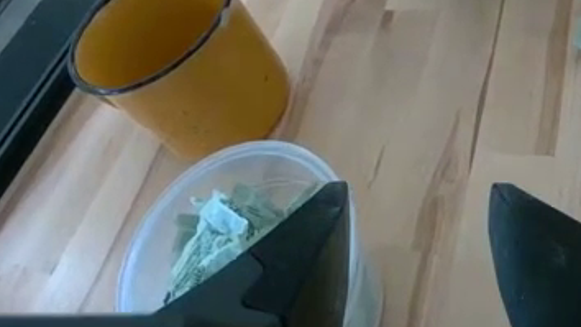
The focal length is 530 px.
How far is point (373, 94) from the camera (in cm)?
35.0
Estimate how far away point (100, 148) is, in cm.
40.7
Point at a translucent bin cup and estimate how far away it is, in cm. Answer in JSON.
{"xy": [274, 166], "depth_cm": 23.6}
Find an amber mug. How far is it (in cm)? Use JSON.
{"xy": [201, 89], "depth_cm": 30.2}
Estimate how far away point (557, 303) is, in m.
0.07
